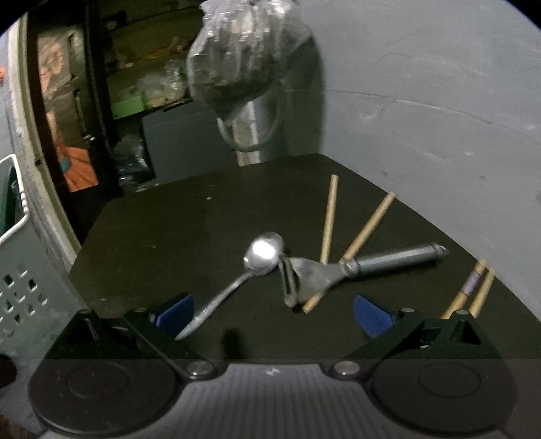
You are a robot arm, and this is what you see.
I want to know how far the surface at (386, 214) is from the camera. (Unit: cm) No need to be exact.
~30 cm
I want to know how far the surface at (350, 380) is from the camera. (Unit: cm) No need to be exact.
~5 cm
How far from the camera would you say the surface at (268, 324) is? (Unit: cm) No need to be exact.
~19 cm
